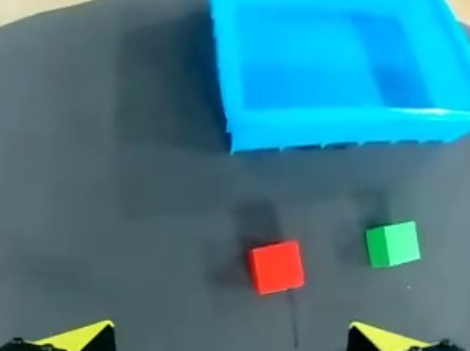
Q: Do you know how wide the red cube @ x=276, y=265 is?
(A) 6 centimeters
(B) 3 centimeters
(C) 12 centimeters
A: B
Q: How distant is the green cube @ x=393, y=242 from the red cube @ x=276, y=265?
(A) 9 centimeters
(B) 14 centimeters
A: A
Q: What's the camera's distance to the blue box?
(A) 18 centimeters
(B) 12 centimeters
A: A
